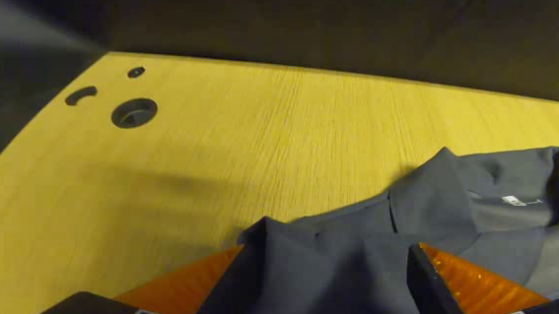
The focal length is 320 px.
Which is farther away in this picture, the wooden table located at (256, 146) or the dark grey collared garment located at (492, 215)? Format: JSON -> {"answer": "wooden table"}
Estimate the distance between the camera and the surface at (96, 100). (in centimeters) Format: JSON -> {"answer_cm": 35.2}
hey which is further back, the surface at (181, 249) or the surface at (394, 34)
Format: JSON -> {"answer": "surface at (394, 34)"}
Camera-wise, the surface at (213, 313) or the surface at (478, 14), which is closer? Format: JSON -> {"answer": "surface at (213, 313)"}
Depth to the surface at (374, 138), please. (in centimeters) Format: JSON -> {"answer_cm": 30.7}
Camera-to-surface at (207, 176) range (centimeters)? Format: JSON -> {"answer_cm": 28.1}
